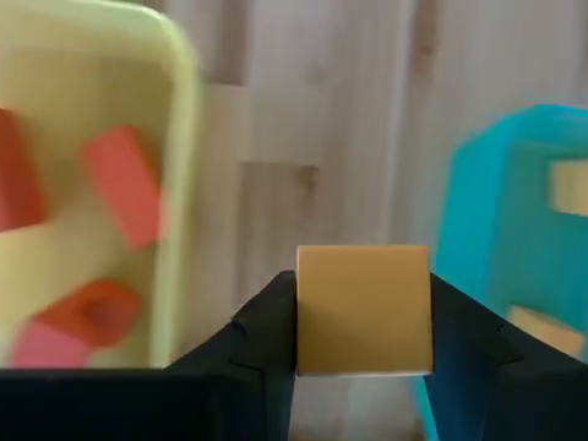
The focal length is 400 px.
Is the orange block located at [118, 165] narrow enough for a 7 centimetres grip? Yes
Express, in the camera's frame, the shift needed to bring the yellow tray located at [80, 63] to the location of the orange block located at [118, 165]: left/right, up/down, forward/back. 2.9 centimetres to the right; 5.7 centimetres down; 1.7 centimetres back
